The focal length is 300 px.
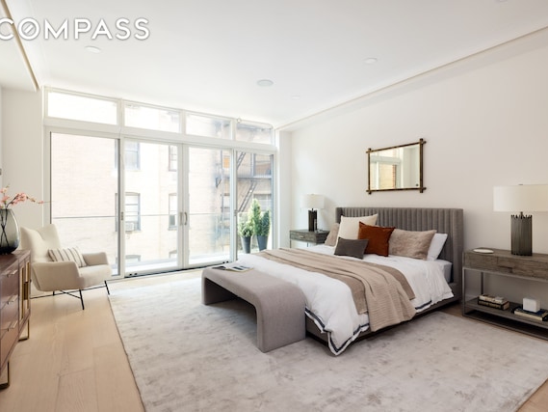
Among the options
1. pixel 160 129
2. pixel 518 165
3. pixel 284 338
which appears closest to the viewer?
pixel 284 338

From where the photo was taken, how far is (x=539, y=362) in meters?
2.29

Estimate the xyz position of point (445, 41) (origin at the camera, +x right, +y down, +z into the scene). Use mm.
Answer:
(1823, -1750, 3160)

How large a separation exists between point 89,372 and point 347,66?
407 cm

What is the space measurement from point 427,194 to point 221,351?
10.7 feet

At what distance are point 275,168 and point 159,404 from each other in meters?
5.34

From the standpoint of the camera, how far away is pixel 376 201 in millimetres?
4779

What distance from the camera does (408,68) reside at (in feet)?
12.6

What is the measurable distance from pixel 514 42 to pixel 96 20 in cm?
414

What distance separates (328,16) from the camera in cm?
282

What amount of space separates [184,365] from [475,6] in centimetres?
388

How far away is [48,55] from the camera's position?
144 inches

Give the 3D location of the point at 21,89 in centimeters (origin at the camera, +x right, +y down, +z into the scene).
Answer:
(-341, -158, 422)

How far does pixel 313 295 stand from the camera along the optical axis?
2698 millimetres

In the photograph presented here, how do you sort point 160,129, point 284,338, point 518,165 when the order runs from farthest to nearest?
point 160,129 → point 518,165 → point 284,338

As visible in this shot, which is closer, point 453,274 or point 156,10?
point 156,10

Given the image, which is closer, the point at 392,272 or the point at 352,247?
the point at 392,272

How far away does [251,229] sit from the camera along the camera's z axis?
6406 millimetres

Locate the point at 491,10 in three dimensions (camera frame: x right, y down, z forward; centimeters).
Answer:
(194, -174, 264)

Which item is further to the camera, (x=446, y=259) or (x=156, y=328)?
(x=446, y=259)

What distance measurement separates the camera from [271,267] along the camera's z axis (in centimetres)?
340

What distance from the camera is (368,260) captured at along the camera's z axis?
363cm

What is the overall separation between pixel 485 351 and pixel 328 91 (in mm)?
3827
